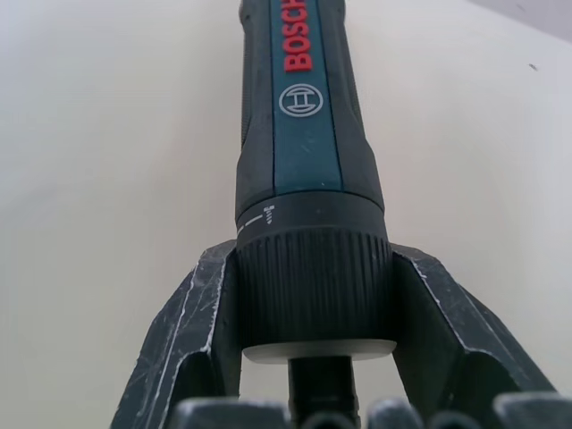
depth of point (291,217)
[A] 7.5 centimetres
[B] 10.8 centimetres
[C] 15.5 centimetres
A
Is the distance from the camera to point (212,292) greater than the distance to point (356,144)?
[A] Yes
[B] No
B
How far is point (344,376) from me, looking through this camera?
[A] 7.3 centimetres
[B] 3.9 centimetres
A
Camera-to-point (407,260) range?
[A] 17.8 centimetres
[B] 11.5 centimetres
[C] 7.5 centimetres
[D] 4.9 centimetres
C
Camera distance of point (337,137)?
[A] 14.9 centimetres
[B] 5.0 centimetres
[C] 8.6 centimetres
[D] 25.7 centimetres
C
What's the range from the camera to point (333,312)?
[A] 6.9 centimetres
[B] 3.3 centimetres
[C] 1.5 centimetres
A
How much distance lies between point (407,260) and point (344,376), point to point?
2.8 centimetres
